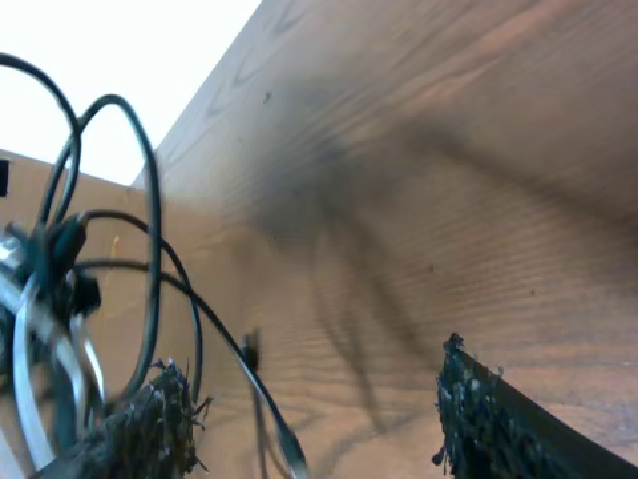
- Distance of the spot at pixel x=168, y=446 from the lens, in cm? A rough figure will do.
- About 8 cm from the camera.
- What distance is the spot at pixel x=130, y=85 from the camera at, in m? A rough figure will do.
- About 0.75 m.
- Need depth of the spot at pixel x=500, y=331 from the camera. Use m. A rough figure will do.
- 0.20 m.
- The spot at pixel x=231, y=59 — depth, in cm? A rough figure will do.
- Looks like 62 cm.
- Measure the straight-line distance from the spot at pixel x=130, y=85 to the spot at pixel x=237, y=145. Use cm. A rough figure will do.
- I get 37 cm.
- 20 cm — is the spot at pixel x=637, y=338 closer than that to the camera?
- Yes
